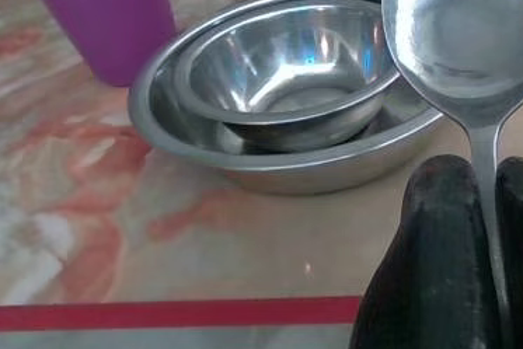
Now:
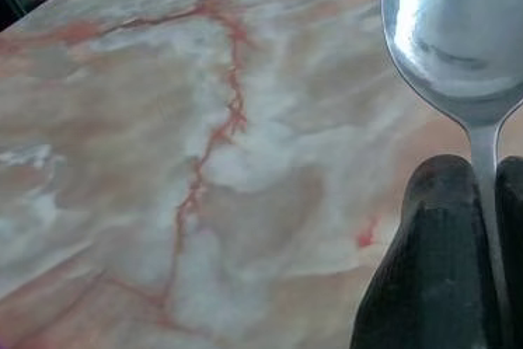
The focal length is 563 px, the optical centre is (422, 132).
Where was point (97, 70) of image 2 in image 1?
out of view
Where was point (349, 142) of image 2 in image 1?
out of view
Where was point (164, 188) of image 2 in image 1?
out of view
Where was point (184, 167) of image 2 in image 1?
out of view
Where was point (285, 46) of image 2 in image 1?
out of view
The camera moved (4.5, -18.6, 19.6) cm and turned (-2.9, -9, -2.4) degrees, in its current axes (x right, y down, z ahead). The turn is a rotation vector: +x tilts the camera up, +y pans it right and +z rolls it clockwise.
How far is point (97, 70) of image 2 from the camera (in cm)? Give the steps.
In image 1: out of view, so can't triangulate
Depth ≈ 43.2 cm
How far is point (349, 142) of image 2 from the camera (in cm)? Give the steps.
In image 1: out of view, so can't triangulate
Depth ≈ 31.1 cm
